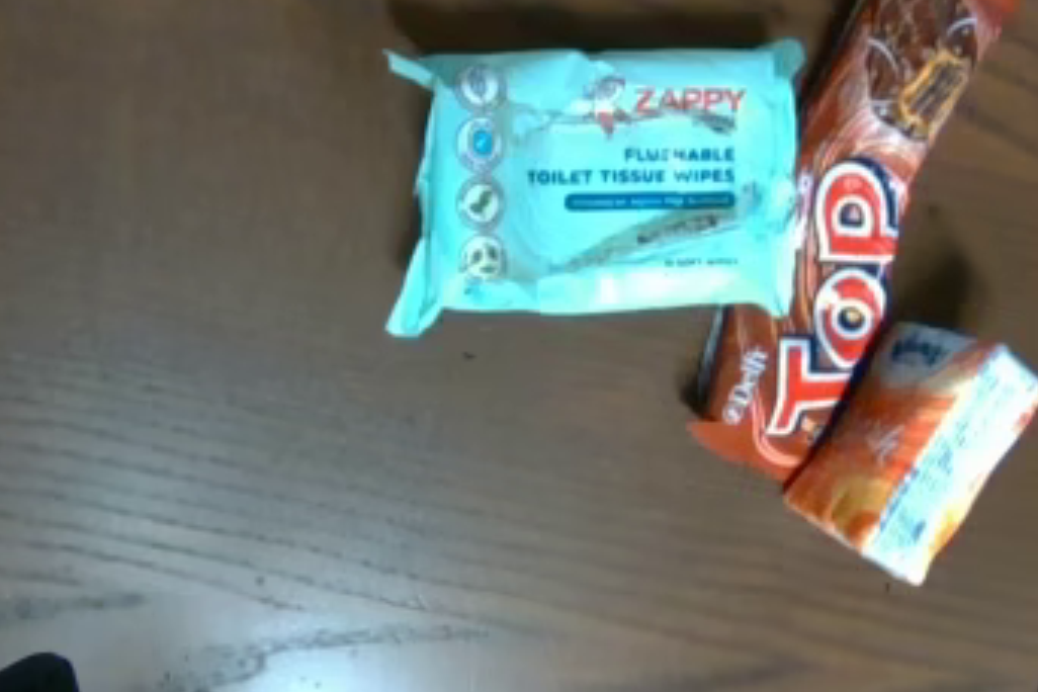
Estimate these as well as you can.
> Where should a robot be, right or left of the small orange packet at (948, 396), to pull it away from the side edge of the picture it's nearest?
Left.
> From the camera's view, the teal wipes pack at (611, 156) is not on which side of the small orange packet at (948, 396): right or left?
Right.
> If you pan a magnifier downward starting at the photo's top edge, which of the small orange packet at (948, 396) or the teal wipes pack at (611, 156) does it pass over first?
The teal wipes pack.
